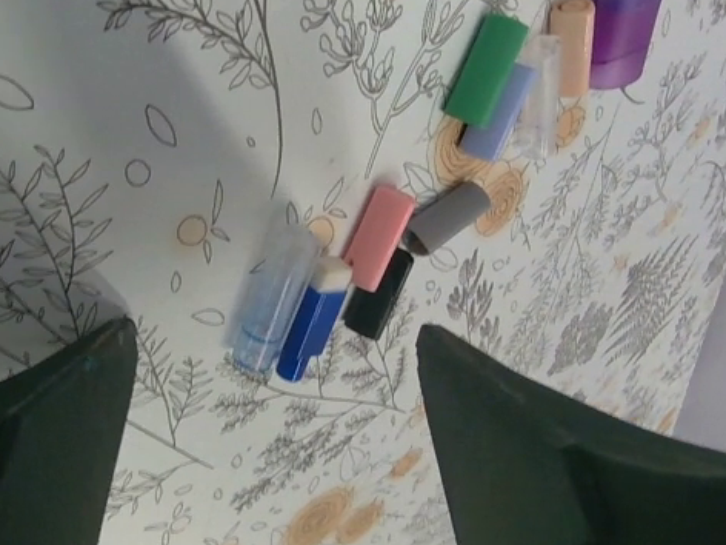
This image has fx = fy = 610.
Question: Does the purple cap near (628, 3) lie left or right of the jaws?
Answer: Right

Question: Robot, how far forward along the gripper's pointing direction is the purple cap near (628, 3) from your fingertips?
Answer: 10.2 centimetres

